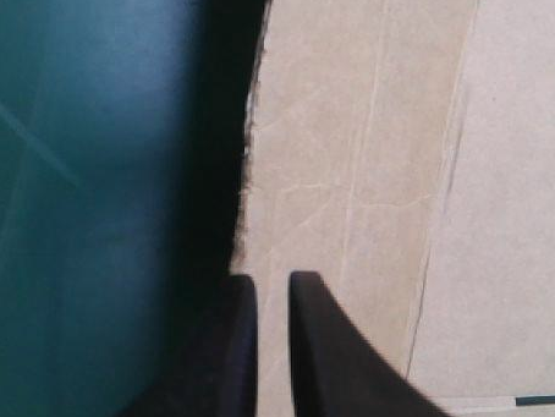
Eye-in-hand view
(1) Relative to the camera, is pixel (538,345) nearer than pixel (467,119)? Yes or no?
Solution: No
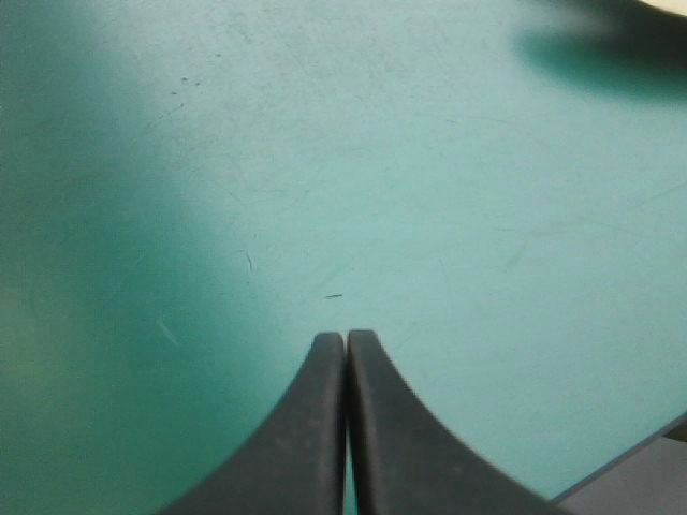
(2) Relative to the camera, is pixel (368,405) nearer than pixel (524,329)? Yes or no?
Solution: Yes
